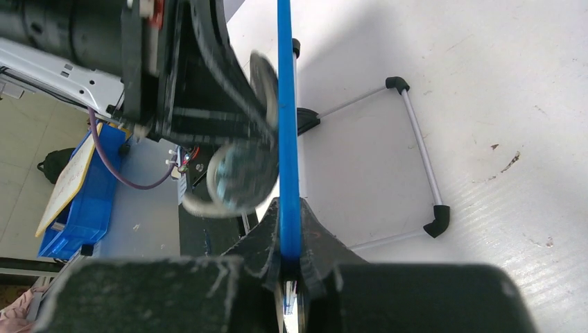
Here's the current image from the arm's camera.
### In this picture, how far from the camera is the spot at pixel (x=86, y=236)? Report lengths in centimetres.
Approx. 64 centimetres

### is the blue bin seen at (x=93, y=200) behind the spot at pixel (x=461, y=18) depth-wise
Yes

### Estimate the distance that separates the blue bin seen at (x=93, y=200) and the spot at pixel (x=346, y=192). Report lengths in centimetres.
Approx. 63 centimetres

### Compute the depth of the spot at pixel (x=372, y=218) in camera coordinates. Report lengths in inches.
Approx. 10 inches

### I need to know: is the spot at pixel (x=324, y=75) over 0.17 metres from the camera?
Yes

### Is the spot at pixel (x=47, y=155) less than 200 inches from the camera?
Yes

